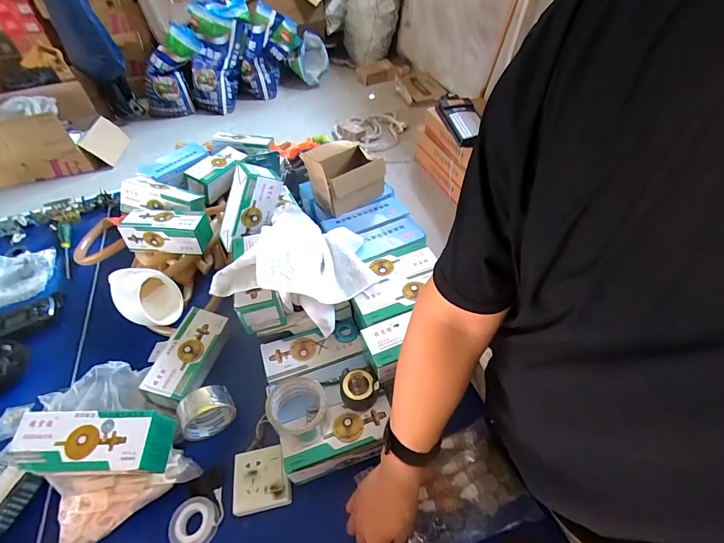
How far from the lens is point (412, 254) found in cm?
71.2

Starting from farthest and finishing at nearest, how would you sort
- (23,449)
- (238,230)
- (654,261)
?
(238,230) → (23,449) → (654,261)

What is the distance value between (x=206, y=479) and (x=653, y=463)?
60.2 centimetres

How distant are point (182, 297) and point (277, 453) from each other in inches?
16.70

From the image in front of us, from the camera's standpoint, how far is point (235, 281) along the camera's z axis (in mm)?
614

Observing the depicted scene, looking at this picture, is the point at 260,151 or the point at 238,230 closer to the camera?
the point at 238,230

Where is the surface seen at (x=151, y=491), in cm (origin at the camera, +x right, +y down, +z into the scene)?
(-32.2, 33.5, 54.6)

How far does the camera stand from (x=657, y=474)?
0.25 metres

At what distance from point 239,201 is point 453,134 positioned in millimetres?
1866

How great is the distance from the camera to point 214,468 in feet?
1.96

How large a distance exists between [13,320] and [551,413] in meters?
1.08

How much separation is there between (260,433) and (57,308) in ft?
2.09

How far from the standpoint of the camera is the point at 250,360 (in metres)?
0.71

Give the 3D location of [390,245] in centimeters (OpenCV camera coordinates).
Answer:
(5.9, -5.3, 73.8)

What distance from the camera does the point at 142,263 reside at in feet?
2.88

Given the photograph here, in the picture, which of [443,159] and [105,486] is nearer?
[105,486]

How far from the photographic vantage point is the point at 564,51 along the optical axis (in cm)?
22.8

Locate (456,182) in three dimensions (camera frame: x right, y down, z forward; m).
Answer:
(0.675, -0.641, 2.565)

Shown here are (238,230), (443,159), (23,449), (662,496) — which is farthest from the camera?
(443,159)

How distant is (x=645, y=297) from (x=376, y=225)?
59.0cm

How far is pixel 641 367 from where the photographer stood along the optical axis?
0.771ft

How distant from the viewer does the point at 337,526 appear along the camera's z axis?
54.9 cm

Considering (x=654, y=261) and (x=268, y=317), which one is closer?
(x=654, y=261)
